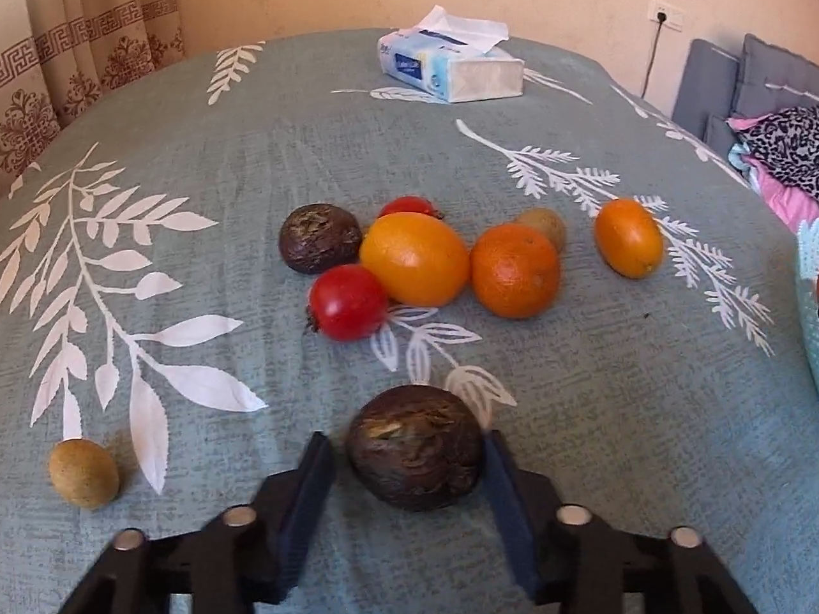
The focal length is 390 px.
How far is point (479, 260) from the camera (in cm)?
15.0
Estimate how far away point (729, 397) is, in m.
0.14
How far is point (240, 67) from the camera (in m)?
0.35
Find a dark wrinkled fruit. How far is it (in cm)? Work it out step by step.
Pixel: (414, 446)
Opposite edges: (380, 393), (454, 503)
Size in the image = √((454 - 380)² + (503 - 393)²) = 133 px
True size ≈ 4.0 cm
Distance = focal length · true size / size in the image = 390 · 4.0 / 133 = 11.7 cm
